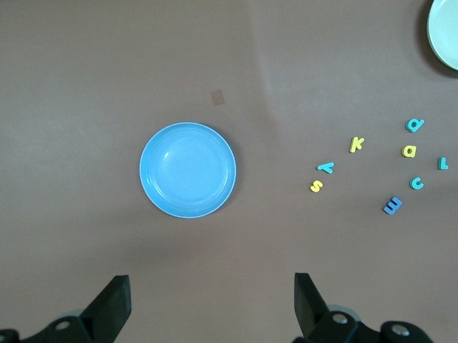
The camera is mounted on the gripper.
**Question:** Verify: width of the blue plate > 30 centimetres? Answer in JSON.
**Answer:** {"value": false}

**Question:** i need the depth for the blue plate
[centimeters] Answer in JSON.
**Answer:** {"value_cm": 58.7}

